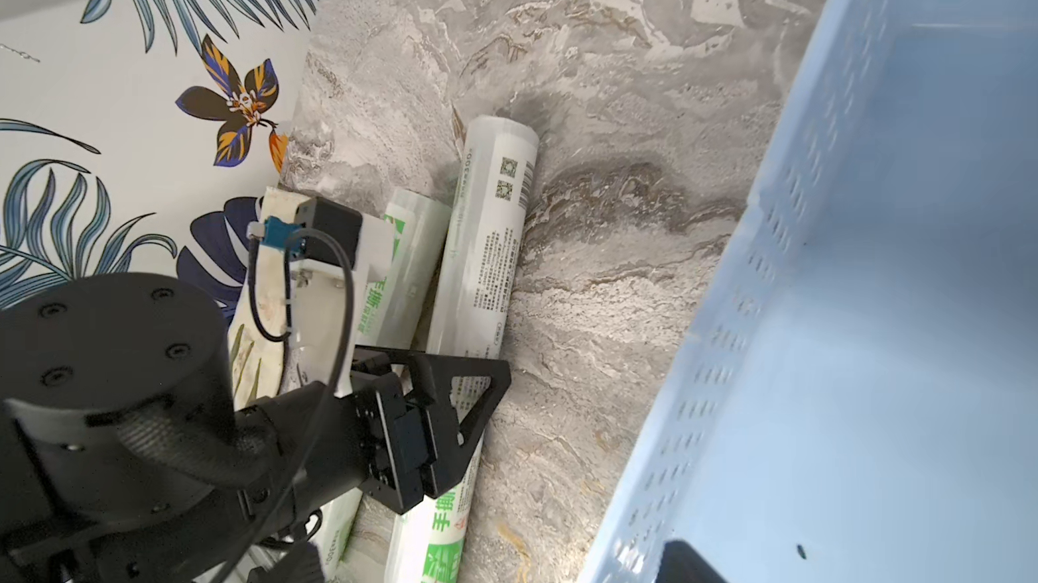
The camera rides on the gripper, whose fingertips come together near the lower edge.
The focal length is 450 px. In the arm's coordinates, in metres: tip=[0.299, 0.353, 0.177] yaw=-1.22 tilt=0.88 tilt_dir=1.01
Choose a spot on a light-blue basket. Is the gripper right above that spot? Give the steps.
Light-blue basket: at (910, 270)
Going straight down, the gripper lands at: (648, 500)
Offset right in the image ≈ 0.092 m
Offset up in the image ≈ 0.087 m
Image right, in the arm's axes = (cos(yaw), sin(yaw)) = (cos(-1.22), sin(-1.22)) = (0.344, -0.939)
Image up, in the arm's axes = (-sin(yaw), cos(yaw)) = (0.939, 0.344)
Move = offset right × image right + offset up × image up = 0.092 × (0.344, -0.939) + 0.087 × (0.939, 0.344) = (0.113, -0.056) m
Target = tip + move = (0.299, 0.353) + (0.113, -0.056) = (0.412, 0.297) m
Distance to move = √(0.113² + (-0.056)²) = 0.126 m
Lined up (within 0.02 m)? 0.126 ≥ 0.02, so no
